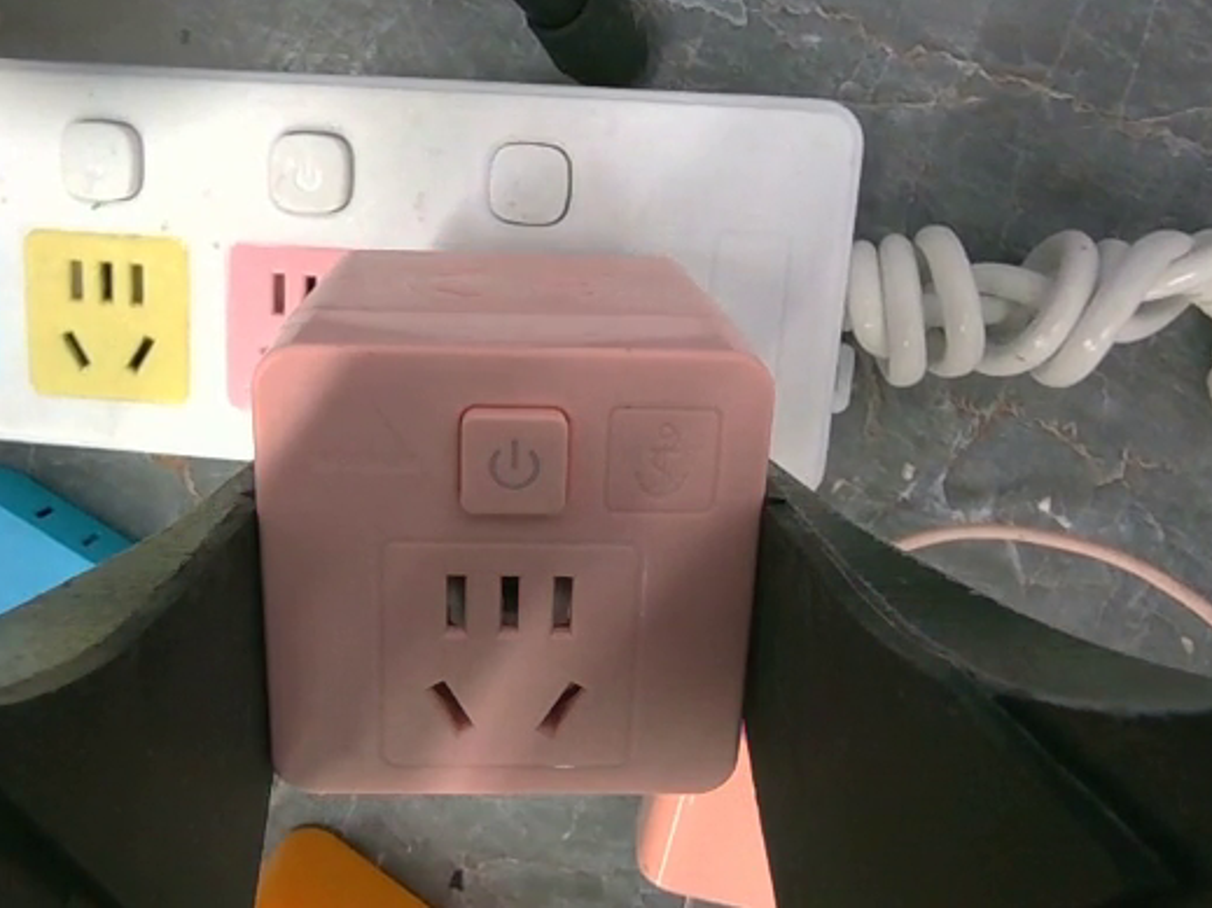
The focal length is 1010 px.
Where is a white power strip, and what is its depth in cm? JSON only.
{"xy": [209, 162], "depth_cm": 19.3}
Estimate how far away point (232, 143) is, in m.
0.192
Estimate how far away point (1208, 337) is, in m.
0.214
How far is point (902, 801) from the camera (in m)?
0.077
